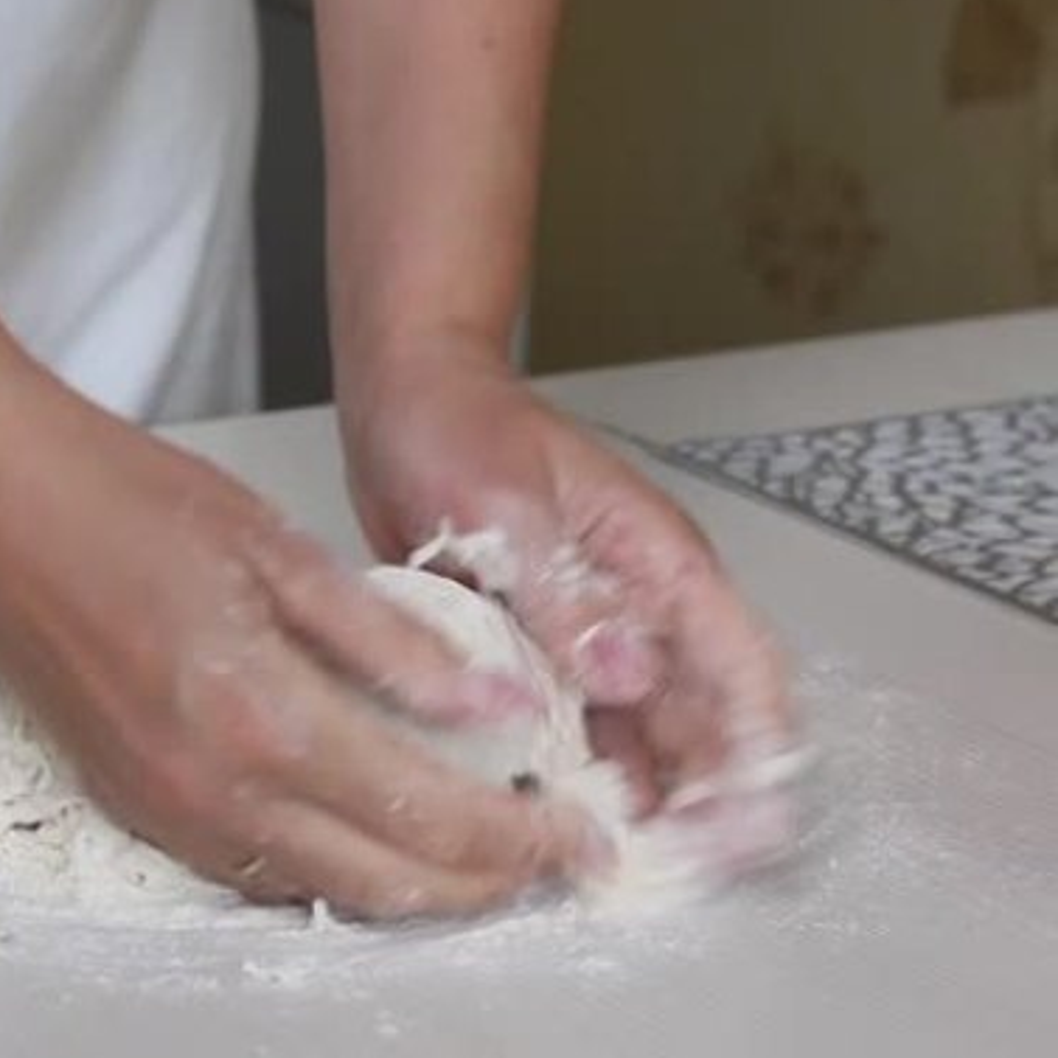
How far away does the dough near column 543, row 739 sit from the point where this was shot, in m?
1.142 m.
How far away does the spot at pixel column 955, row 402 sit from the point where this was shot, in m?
1.520 m.
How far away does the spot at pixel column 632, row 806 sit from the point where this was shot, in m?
1.158 m.
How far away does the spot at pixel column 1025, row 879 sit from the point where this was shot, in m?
1.137 m.
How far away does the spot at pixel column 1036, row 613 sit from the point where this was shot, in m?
1.309 m.
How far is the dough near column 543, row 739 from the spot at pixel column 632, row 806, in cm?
3.1 cm.
